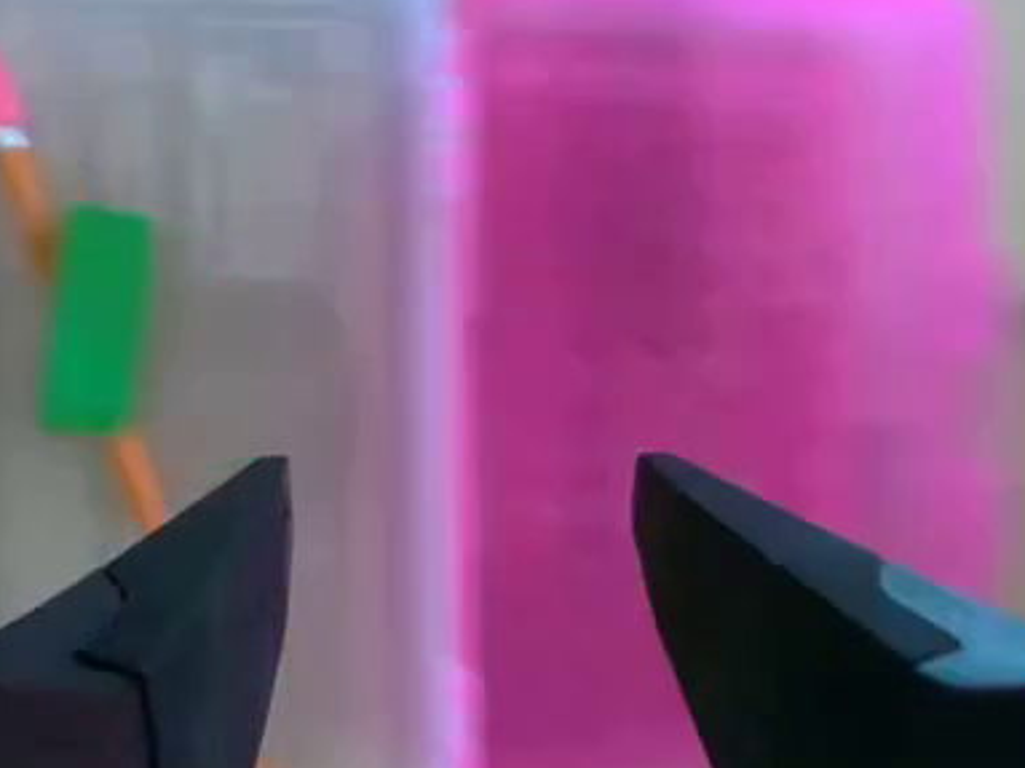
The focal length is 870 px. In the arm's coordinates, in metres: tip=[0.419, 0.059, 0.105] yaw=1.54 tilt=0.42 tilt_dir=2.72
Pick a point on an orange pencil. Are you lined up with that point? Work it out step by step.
Orange pencil: at (30, 207)
Going straight down, the gripper lands at: (360, 431)
Offset right in the picture ≈ -0.077 m
Offset up in the picture ≈ 0.052 m
Picture right, in the arm's axes = (cos(yaw), sin(yaw)) = (cos(1.54), sin(1.54)) = (0.031, 1.000)
Picture up, in the arm's axes = (-sin(yaw), cos(yaw)) = (-1.000, 0.031)
Move = offset right × picture right + offset up × picture up = -0.077 × (0.031, 1.000) + 0.052 × (-1.000, 0.031) = (-0.054, -0.075) m
New position = tip + move = (0.419, 0.059) + (-0.054, -0.075) = (0.365, -0.016) m
Length of the move = √((-0.054)² + (-0.075)²) = 0.092 m
Lined up (within 0.02 m)? 0.092 ≥ 0.02, so no
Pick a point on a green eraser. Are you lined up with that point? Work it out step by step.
Green eraser: at (100, 319)
Going straight down, the gripper lands at: (360, 431)
Offset right in the picture ≈ -0.060 m
Offset up in the picture ≈ 0.026 m
Picture right, in the arm's axes = (cos(yaw), sin(yaw)) = (cos(1.54), sin(1.54)) = (0.031, 1.000)
Picture up, in the arm's axes = (-sin(yaw), cos(yaw)) = (-1.000, 0.031)
Move = offset right × picture right + offset up × picture up = -0.060 × (0.031, 1.000) + 0.026 × (-1.000, 0.031) = (-0.028, -0.059) m
New position = tip + move = (0.419, 0.059) + (-0.028, -0.059) = (0.391, 0.000) m
Length of the move = √((-0.028)² + (-0.059)²) = 0.065 m
Lined up (within 0.02 m)? 0.065 ≥ 0.02, so no
